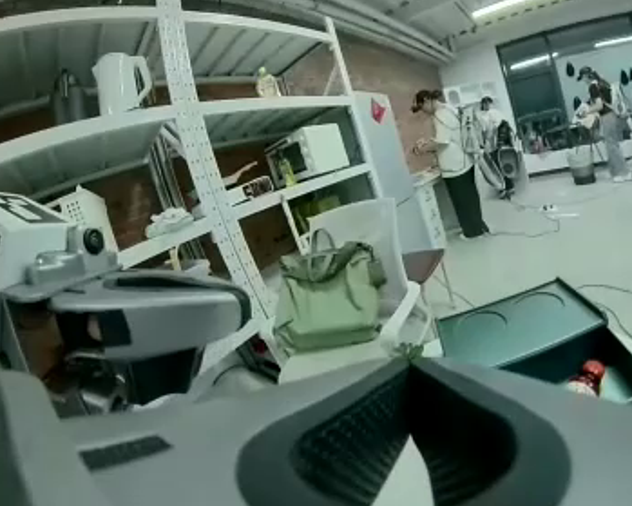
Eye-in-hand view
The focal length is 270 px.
The camera is separated from the point at <361, 274> by 3 feet.
distance from the bottle at <585, 378> to the point at <361, 274> is roughly 3 feet
Between the box at <545, 325> and the bottle at <585, 378>, the more distant from the lens is the box.
